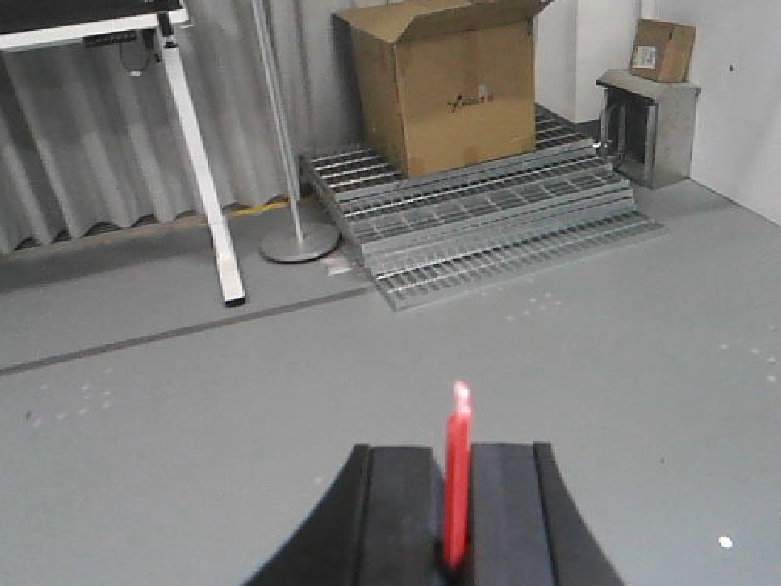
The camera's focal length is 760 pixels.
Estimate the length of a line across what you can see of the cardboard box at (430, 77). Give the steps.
Actual span: about 60.8 cm
Edges: (361, 95), (532, 53)
Span in pixels = sqrt((532 - 361)^2 + (95 - 53)^2) = 176 px
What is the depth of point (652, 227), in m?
2.49
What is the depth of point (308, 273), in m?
2.39
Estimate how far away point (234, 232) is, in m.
2.70
